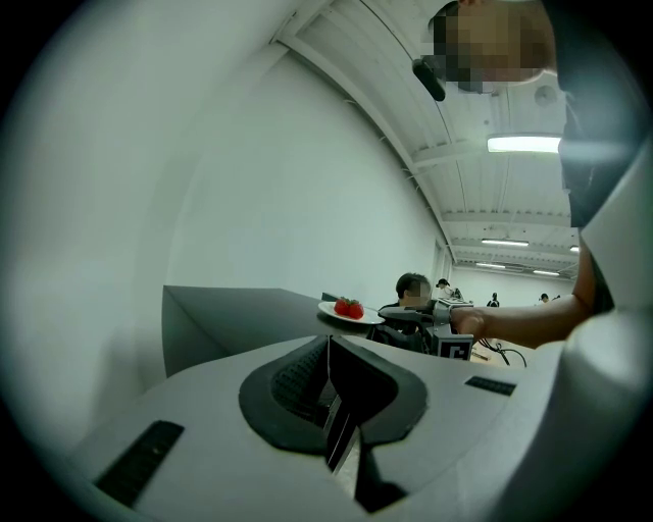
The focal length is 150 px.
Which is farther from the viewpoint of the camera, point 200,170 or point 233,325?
point 200,170

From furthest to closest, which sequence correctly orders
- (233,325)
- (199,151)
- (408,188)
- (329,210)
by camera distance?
(408,188)
(329,210)
(199,151)
(233,325)

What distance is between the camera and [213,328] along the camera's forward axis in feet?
0.473

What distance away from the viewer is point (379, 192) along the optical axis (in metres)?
1.406

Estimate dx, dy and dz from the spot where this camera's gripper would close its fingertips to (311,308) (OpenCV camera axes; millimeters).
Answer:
(-43, 60, 247)

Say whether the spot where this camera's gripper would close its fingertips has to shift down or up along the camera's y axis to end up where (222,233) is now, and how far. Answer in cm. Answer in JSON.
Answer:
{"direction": "up", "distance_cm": 17.8}

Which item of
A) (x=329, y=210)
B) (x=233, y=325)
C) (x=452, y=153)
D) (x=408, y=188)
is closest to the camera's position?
(x=233, y=325)

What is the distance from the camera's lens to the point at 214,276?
0.622 metres

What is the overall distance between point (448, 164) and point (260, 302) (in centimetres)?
259.5

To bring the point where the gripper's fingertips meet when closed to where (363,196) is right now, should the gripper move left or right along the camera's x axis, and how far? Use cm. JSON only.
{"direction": "right", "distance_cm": 31.6}

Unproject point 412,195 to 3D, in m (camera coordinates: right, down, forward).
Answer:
(1.265, -0.964, 1.989)

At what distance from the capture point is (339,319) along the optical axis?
0.989ft

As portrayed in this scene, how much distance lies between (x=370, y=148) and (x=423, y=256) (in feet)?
6.566

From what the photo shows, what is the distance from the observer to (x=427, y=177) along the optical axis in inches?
77.15

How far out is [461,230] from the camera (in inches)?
118.30

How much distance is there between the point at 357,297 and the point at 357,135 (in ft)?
4.850

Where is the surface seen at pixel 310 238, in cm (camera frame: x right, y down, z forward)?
(-9.8, -14.3, 95.5)

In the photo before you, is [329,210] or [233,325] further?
[329,210]

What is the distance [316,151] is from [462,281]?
5.311m

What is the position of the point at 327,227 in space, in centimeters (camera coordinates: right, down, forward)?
(0.5, -22.5, 103.4)

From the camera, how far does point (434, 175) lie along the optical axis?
1.862m

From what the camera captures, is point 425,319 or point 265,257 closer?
point 425,319

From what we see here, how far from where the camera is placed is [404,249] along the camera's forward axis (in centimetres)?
188.1

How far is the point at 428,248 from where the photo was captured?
8.421 feet

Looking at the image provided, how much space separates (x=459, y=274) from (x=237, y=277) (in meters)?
5.607

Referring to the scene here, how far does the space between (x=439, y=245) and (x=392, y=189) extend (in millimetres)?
2904

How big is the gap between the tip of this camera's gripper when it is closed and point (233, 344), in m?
0.107
